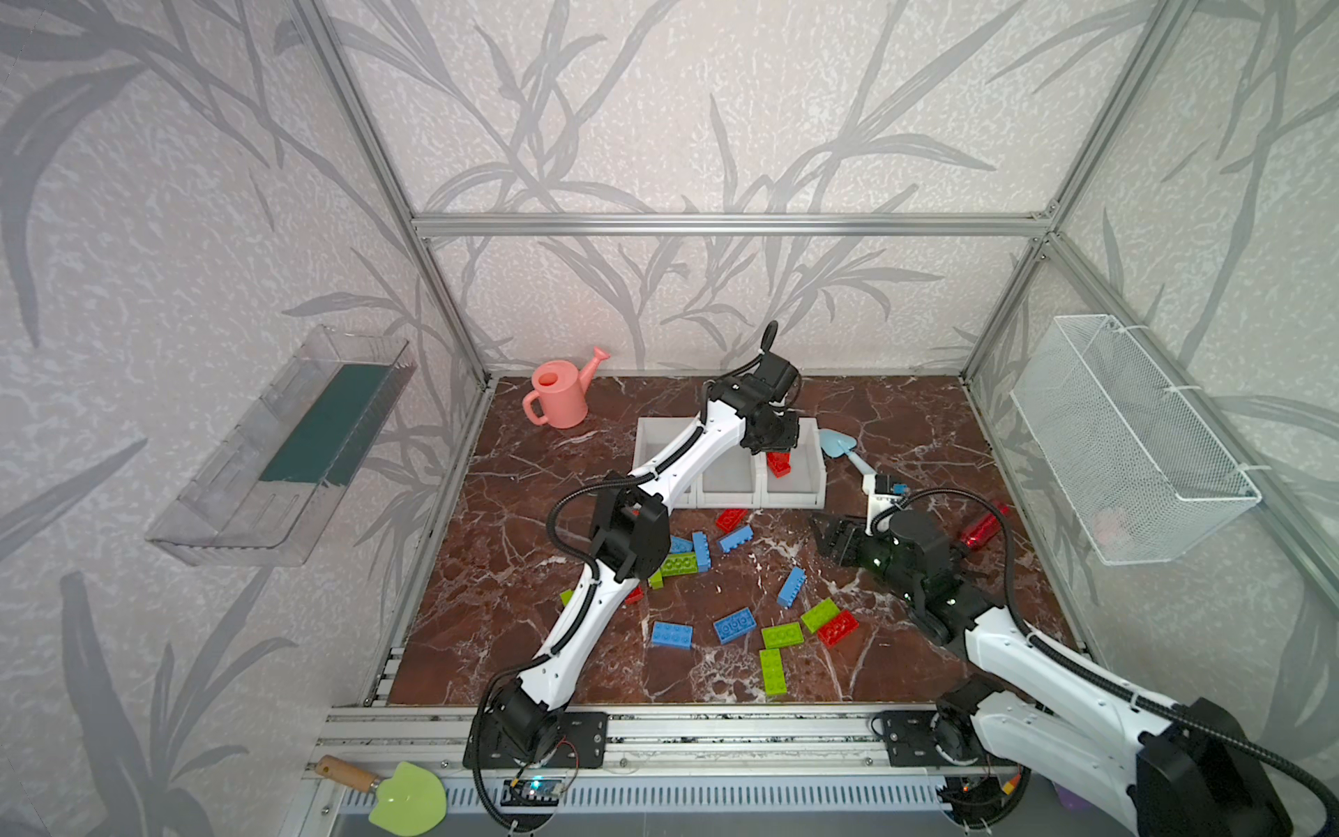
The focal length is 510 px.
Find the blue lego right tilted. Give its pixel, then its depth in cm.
(795, 580), 87.8 cm
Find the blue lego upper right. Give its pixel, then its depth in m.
(745, 534), 0.936 m
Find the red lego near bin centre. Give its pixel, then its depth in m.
(729, 520), 0.956 m
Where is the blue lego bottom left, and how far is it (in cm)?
(664, 634), 83.5 cm
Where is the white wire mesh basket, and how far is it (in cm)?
(1136, 489), 78.1 cm
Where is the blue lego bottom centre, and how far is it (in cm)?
(729, 628), 83.7 cm
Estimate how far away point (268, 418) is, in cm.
67.0
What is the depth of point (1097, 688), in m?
0.475
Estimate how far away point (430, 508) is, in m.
1.056
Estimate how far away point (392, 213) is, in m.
0.915
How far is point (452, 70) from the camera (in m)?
0.784
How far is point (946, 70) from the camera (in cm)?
79.3
